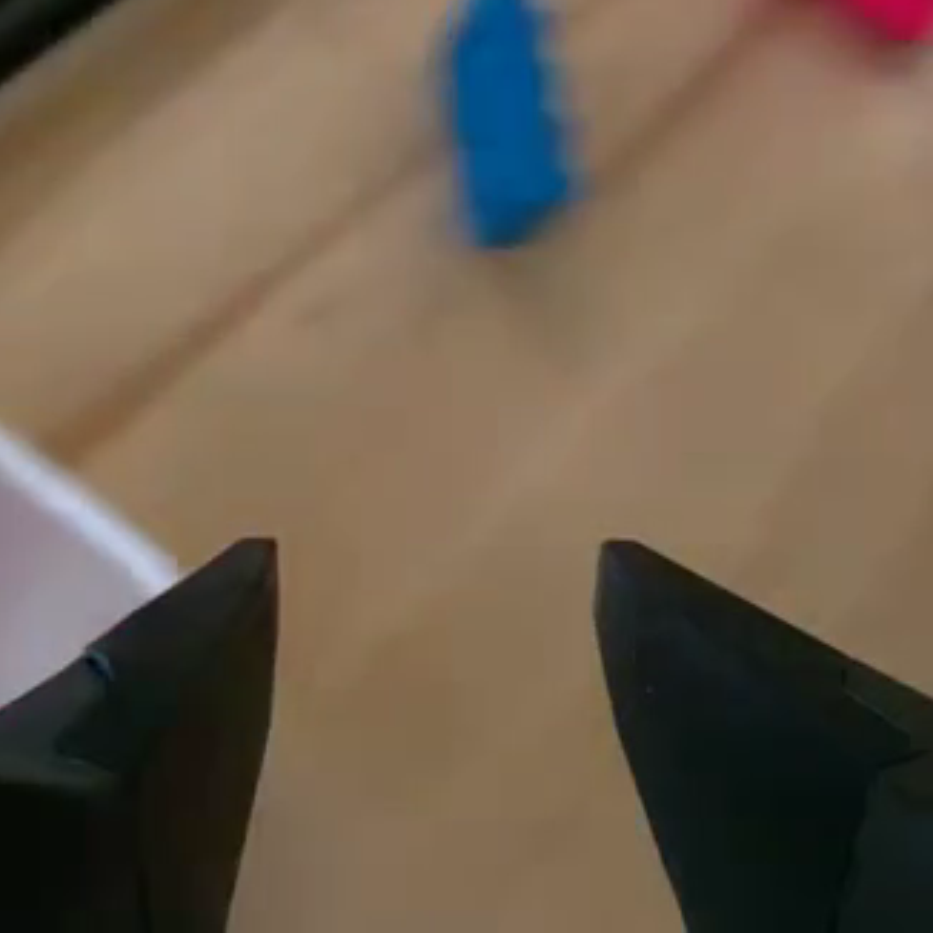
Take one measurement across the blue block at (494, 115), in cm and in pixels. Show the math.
True size: about 3.1 cm
Opposite edges: (449, 122), (560, 107)
Size in the image = sqrt((560 - 449)^2 + (122 - 107)^2) = 112 px
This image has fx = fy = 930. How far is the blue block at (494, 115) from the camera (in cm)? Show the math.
Depth = focal length * true size / size in the image = 930 * 3.1 / 112 = 25.7 cm
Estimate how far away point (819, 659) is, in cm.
7.6
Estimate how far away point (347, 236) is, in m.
0.269
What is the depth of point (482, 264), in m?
0.273
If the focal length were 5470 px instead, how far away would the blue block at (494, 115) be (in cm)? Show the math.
Depth = focal length * true size / size in the image = 5470 * 3.1 / 112 = 151.4 cm
